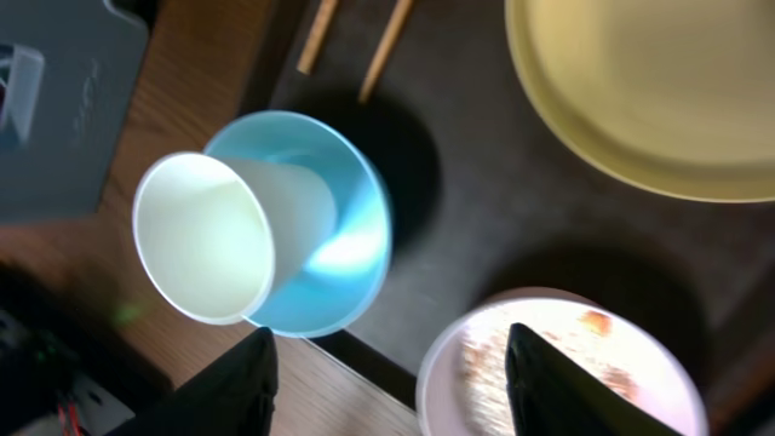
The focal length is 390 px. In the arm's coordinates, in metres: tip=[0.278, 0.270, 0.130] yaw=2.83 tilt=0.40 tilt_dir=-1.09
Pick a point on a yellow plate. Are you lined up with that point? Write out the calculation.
Yellow plate: pixel (724, 179)
Going straight down, the gripper lands at: (455, 242)
Gap right in the picture ≈ 0.121 m
Gap up in the picture ≈ 0.039 m
Picture right, in the arm's axes = (cos(yaw), sin(yaw)) = (cos(2.83), sin(2.83)) = (-0.952, 0.307)
Picture up, in the arm's axes = (-sin(yaw), cos(yaw)) = (-0.307, -0.952)
Move = gap right × picture right + gap up × picture up = 0.121 × (-0.952, 0.307) + 0.039 × (-0.307, -0.952) = (-0.127, 0.000) m
Goal = tip + move = (0.278, 0.270) + (-0.127, 0.000) = (0.151, 0.270) m
Length of the move = √((-0.127)² + 0.000²) = 0.127 m
Lined up (within 0.02 m)? 0.127 ≥ 0.02, so no
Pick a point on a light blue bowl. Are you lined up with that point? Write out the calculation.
Light blue bowl: pixel (321, 300)
Going straight down, the gripper lands at: (455, 242)
Gap right in the picture ≈ -0.075 m
Gap up in the picture ≈ -0.036 m
Picture right, in the arm's axes = (cos(yaw), sin(yaw)) = (cos(2.83), sin(2.83)) = (-0.952, 0.307)
Picture up, in the arm's axes = (-sin(yaw), cos(yaw)) = (-0.307, -0.952)
Move = gap right × picture right + gap up × picture up = -0.075 × (-0.952, 0.307) + (-0.036) × (-0.307, -0.952) = (0.082, 0.011) m
Goal = tip + move = (0.278, 0.270) + (0.082, 0.011) = (0.360, 0.281) m
Length of the move = √(0.082² + 0.011²) = 0.083 m
Lined up (within 0.02 m)? 0.083 ≥ 0.02, so no
